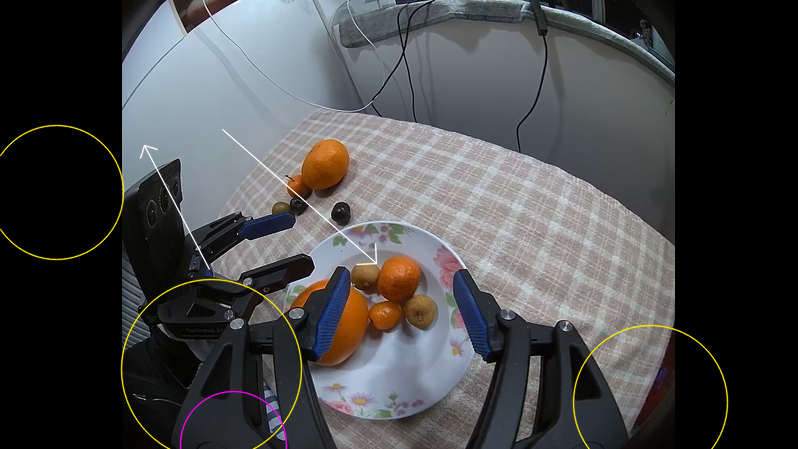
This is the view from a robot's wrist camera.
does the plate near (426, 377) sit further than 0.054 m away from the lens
Yes.

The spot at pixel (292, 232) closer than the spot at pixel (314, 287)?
No.

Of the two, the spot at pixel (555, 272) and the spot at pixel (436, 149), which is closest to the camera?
The spot at pixel (555, 272).

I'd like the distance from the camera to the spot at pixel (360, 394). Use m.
0.128 m.

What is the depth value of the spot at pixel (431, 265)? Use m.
0.178 m.

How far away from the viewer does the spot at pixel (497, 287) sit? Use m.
0.171 m.

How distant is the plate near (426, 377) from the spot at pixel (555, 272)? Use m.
0.150 m.

